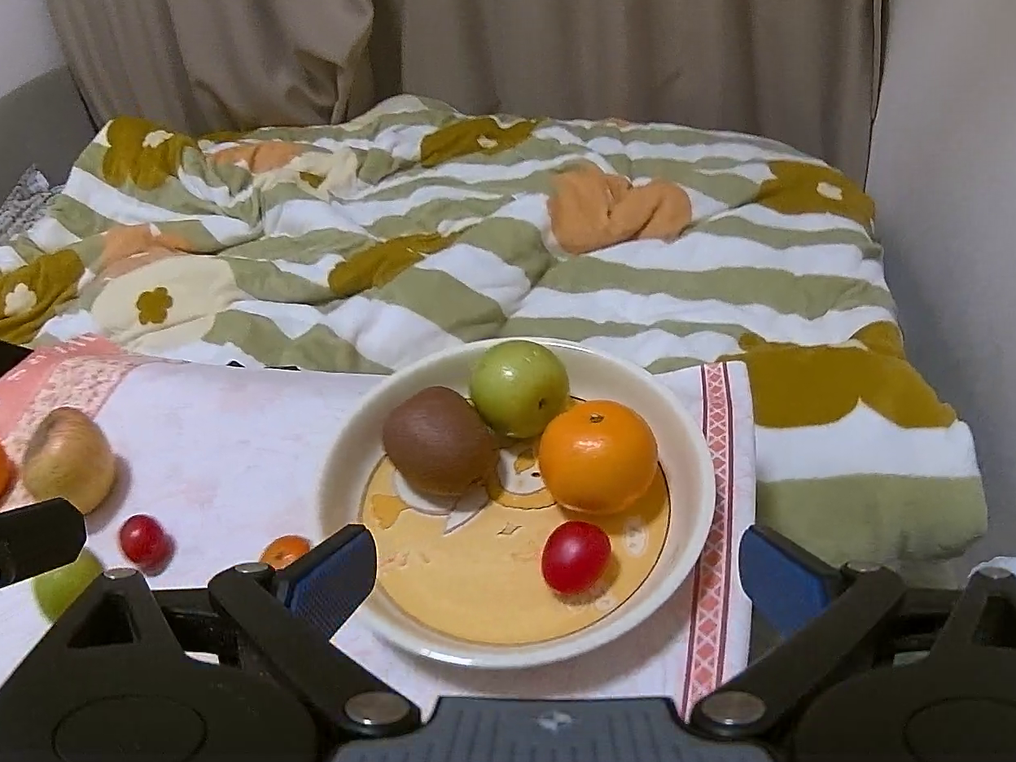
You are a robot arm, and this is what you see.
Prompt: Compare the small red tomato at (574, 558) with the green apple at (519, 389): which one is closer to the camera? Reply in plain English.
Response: Of the small red tomato at (574, 558) and the green apple at (519, 389), the camera is closer to the small red tomato.

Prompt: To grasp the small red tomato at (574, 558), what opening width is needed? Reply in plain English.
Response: The width of the small red tomato at (574, 558) is 2.9 centimetres.

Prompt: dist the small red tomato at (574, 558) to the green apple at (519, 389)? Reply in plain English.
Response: The Euclidean distance from the small red tomato at (574, 558) to the green apple at (519, 389) measures 9.6 centimetres.

